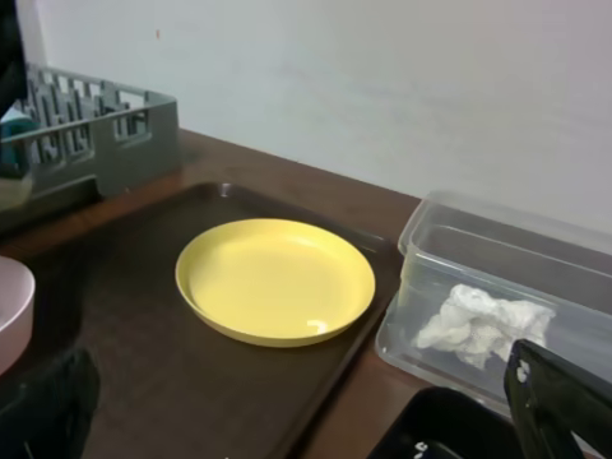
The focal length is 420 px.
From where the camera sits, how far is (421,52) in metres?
0.539

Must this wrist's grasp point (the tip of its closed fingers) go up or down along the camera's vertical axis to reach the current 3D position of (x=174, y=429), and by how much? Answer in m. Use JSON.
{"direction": "down", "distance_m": 0.092}

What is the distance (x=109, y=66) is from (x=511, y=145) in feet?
2.501

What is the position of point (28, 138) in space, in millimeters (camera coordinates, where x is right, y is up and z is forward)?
(-285, 93, 412)

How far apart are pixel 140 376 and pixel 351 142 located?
1.503 feet

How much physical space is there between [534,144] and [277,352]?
0.413m

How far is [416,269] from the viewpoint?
0.960ft

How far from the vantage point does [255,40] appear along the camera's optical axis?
2.119 ft

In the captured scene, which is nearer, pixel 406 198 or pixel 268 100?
pixel 406 198

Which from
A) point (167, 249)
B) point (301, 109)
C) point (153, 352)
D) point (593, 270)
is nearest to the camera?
point (153, 352)

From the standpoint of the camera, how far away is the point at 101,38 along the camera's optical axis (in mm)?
808

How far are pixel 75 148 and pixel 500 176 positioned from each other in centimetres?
52.8

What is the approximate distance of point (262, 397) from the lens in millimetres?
288

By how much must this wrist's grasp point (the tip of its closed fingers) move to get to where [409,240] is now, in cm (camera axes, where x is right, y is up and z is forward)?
(7.6, 2.7, 19.7)

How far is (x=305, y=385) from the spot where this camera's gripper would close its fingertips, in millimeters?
221

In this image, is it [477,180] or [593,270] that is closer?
[593,270]

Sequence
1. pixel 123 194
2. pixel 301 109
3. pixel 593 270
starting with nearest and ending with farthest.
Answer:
pixel 593 270
pixel 123 194
pixel 301 109

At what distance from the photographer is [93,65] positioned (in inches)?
33.38

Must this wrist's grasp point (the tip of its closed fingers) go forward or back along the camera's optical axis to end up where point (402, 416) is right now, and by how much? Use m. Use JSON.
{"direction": "forward", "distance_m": 0.147}

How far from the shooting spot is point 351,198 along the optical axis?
0.593 meters

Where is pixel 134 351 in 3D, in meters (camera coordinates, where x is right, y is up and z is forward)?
(-0.130, -0.092, 0.310)

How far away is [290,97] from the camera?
0.656 metres

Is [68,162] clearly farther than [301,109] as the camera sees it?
No

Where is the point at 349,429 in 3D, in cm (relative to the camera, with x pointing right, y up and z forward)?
(2.9, -13.3, 27.6)

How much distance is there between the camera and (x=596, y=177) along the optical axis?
1.639ft

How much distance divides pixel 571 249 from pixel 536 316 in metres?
0.120

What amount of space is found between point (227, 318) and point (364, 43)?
0.424 meters
